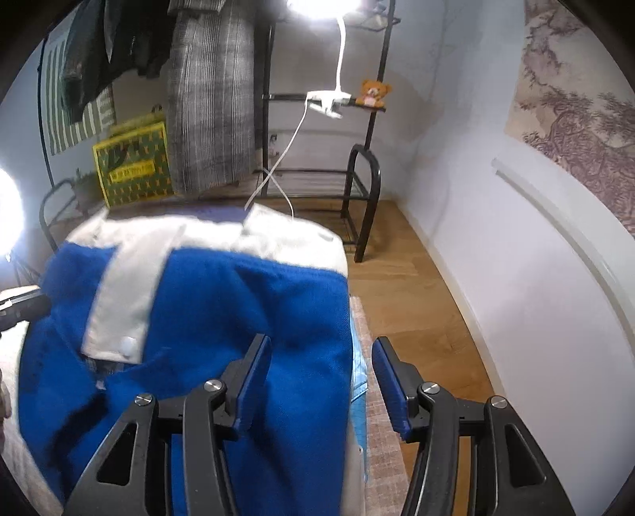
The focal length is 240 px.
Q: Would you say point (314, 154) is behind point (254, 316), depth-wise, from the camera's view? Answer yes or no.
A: Yes.
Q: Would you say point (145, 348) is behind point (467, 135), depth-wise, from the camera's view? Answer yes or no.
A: No.
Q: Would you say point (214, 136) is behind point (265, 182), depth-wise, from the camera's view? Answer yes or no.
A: No.
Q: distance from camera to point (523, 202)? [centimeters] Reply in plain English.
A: I'd say 46.3 centimetres.
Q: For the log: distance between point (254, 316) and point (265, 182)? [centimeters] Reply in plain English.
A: The distance is about 72.8 centimetres.
